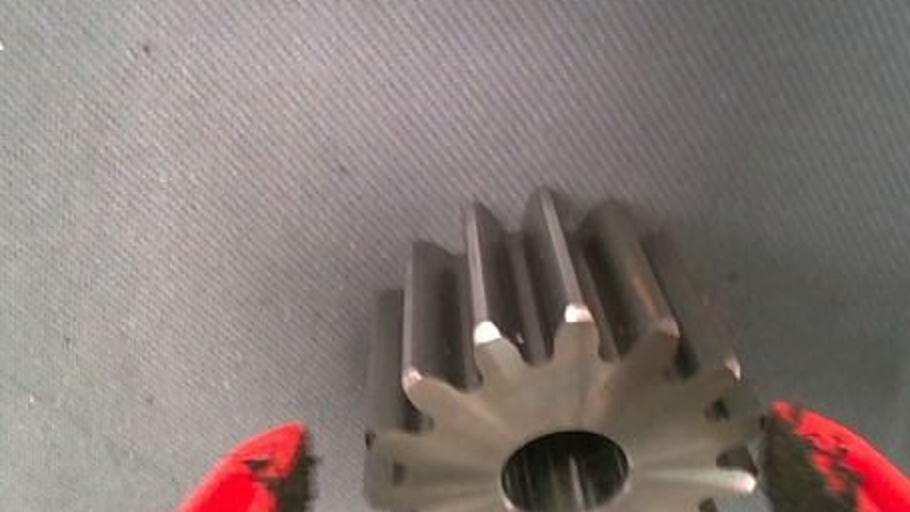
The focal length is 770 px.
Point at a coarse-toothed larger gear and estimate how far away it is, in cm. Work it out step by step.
Pixel: (565, 413)
Edges: (372, 388), (756, 404)
Size in pixels = sqrt((756 - 372)^2 + (404 - 388)^2) = 384 px
True size ≈ 4.3 cm
Depth = focal length * true size / size in pixels = 770 * 4.3 / 384 = 8.6 cm
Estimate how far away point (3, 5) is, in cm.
8.8
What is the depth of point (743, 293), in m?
0.117
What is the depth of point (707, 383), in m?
0.082
